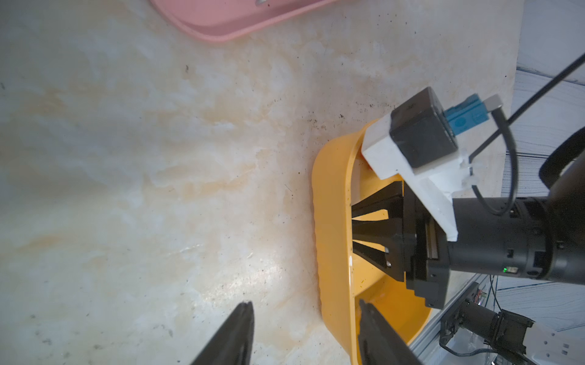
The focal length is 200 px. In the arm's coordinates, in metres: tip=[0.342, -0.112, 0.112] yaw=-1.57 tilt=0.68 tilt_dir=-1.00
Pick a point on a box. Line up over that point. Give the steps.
Box: pixel (332, 221)
Where the gripper would land: (233, 241)
Offset right in the picture ≈ 0.071 m
Offset up in the picture ≈ 0.015 m
Picture right, in the arm's axes = (cos(yaw), sin(yaw)) = (cos(-1.57), sin(-1.57)) = (0.001, -1.000)
Picture up, in the arm's axes = (-sin(yaw), cos(yaw)) = (1.000, 0.001)
Move = offset right · picture right + offset up · picture up = 0.071 · (0.001, -1.000) + 0.015 · (1.000, 0.001) = (0.015, -0.071) m
Goal = tip + move = (0.342, -0.112) + (0.015, -0.071) = (0.357, -0.183) m
Length of the move = √(0.015² + (-0.071)²) = 0.073 m
Lined up before the move (within 0.02 m)? 0.073 ≥ 0.02, so no
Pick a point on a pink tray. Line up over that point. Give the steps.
Pink tray: pixel (221, 22)
Where the gripper would land: (233, 241)
Offset right in the picture ≈ -0.005 m
Offset up in the picture ≈ 0.155 m
Picture right, in the arm's axes = (cos(yaw), sin(yaw)) = (cos(-1.57), sin(-1.57)) = (0.001, -1.000)
Picture up, in the arm's axes = (-sin(yaw), cos(yaw)) = (1.000, 0.001)
Move = offset right · picture right + offset up · picture up = -0.005 · (0.001, -1.000) + 0.155 · (1.000, 0.001) = (0.155, 0.005) m
Goal = tip + move = (0.342, -0.112) + (0.155, 0.005) = (0.497, -0.107) m
Length of the move = √(0.155² + 0.005²) = 0.155 m
Lined up before the move (within 0.02 m)? 0.155 ≥ 0.02, so no
